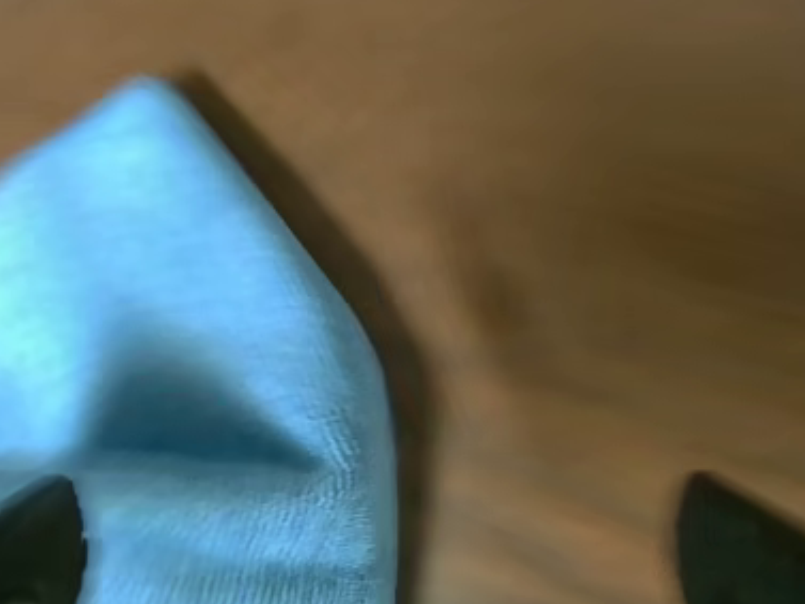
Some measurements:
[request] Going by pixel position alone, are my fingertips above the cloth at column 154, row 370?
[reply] No.
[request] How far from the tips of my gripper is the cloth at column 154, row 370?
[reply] About 4.4 in.
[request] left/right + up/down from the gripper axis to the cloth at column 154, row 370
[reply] Left by 2.3 in, down by 1.3 in.
